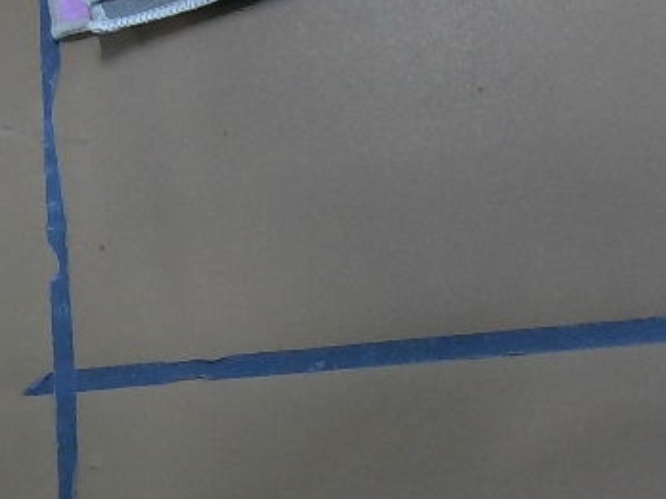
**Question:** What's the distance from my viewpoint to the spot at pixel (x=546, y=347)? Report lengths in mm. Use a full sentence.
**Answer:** The depth of the spot at pixel (x=546, y=347) is 356 mm.

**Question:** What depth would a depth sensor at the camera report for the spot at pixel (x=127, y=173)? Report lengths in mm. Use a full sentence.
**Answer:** Looking through the camera, the spot at pixel (x=127, y=173) is about 388 mm away.

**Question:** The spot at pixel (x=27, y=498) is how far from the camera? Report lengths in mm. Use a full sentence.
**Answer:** The camera sees the spot at pixel (x=27, y=498) at a depth of 373 mm.

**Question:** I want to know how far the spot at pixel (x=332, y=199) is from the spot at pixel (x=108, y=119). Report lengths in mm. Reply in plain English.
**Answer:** Straight-line distance, the spot at pixel (x=332, y=199) to the spot at pixel (x=108, y=119): 109 mm.

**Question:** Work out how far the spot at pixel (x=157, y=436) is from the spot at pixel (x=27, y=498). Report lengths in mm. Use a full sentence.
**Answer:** A straight line from the spot at pixel (x=157, y=436) to the spot at pixel (x=27, y=498) would be 65 mm long.

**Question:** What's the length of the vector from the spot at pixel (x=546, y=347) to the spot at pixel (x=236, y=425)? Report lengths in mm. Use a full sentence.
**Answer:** The distance from the spot at pixel (x=546, y=347) to the spot at pixel (x=236, y=425) is 129 mm.

